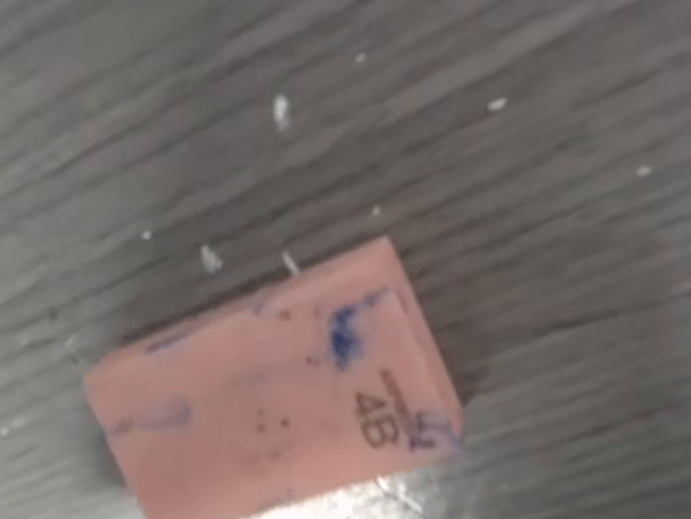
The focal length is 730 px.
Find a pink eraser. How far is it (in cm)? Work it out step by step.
Pixel: (291, 396)
Endpoints: (232, 303), (314, 495)
Span in the image = √((314 − 232)² + (495 − 303)²) = 209 px
Physical span ≈ 2.5 cm
Distance = focal length × physical span ÷ span in the image = 730 × 2.5 ÷ 209 = 8.7 cm
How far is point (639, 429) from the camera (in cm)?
9.0
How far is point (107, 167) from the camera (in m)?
0.10
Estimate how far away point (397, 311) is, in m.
0.09
